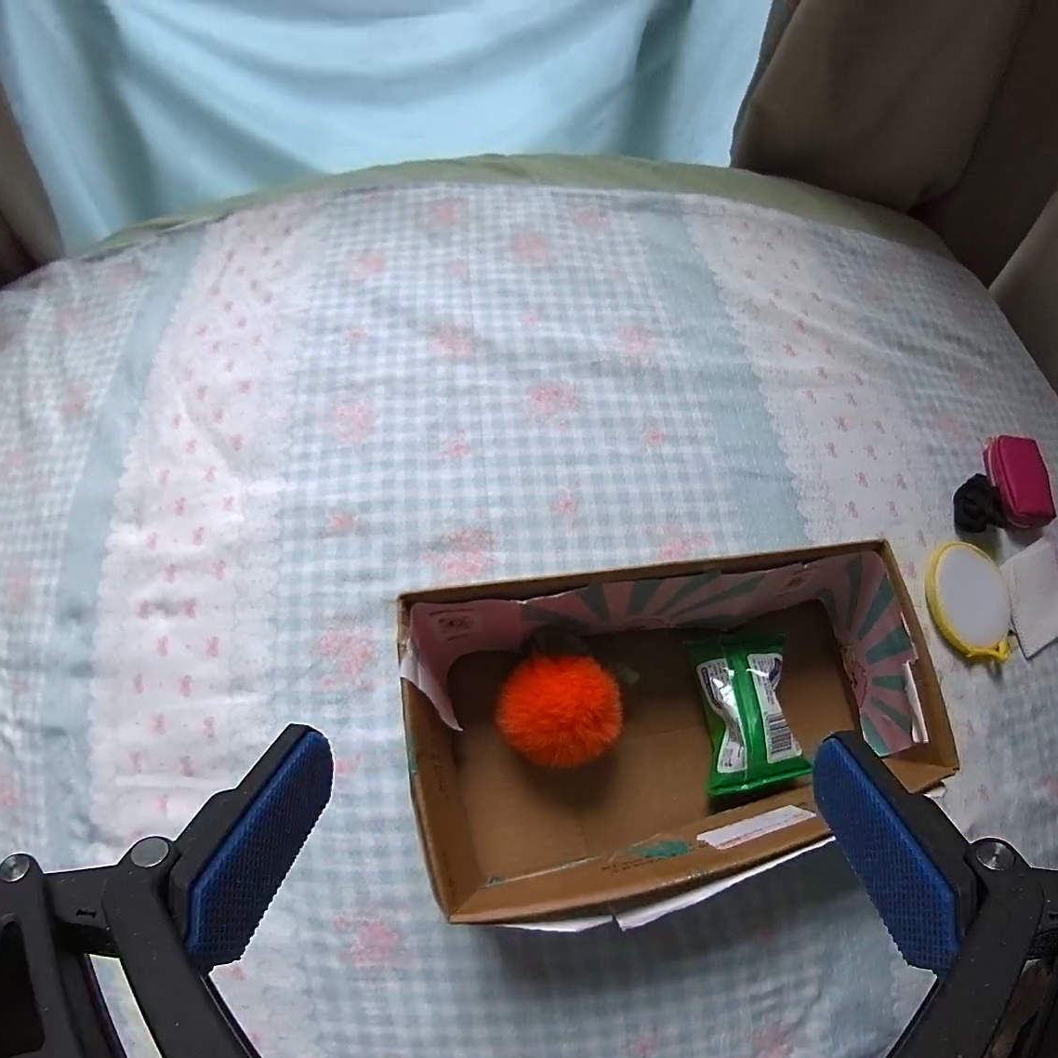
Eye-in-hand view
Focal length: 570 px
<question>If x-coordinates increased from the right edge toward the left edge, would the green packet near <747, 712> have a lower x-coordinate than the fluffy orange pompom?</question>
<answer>Yes.</answer>
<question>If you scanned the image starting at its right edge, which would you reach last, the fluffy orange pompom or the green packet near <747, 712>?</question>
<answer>The fluffy orange pompom.</answer>
